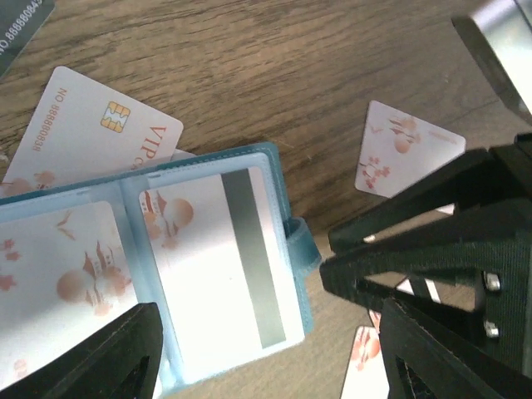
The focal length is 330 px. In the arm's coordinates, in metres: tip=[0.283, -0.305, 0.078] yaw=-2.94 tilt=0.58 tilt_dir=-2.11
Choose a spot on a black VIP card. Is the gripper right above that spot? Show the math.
Black VIP card: pixel (22, 17)
Spot straight below the gripper: (222, 278)
Gap right in the picture ≈ -0.074 m
Gap up in the picture ≈ 0.107 m
Picture right, in the arm's axes = (cos(yaw), sin(yaw)) = (cos(-2.94), sin(-2.94)) = (-0.980, -0.200)
Picture up, in the arm's axes = (-sin(yaw), cos(yaw)) = (0.200, -0.980)
Move = gap right × picture right + gap up × picture up = -0.074 × (-0.980, -0.200) + 0.107 × (0.200, -0.980) = (0.094, -0.090) m
Goal = tip + move = (0.283, -0.305) + (0.094, -0.090) = (0.377, -0.395) m
Distance to move = √(0.094² + (-0.090)²) = 0.130 m
Lined up (within 0.02 m)? 0.130 ≥ 0.02, so no
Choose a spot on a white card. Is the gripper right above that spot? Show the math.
White card: pixel (403, 147)
Spot straight below the gripper: (222, 278)
Gap right in the picture ≈ 0.120 m
Gap up in the picture ≈ 0.065 m
Picture right, in the arm's axes = (cos(yaw), sin(yaw)) = (cos(-2.94), sin(-2.94)) = (-0.980, -0.200)
Picture up, in the arm's axes = (-sin(yaw), cos(yaw)) = (0.200, -0.980)
Move = gap right × picture right + gap up × picture up = 0.120 × (-0.980, -0.200) + 0.065 × (0.200, -0.980) = (-0.105, -0.088) m
Goal = tip + move = (0.283, -0.305) + (-0.105, -0.088) = (0.178, -0.393) m
Distance to move = √((-0.105)² + (-0.088)²) = 0.137 m
Lined up (within 0.02 m)? 0.137 ≥ 0.02, so no
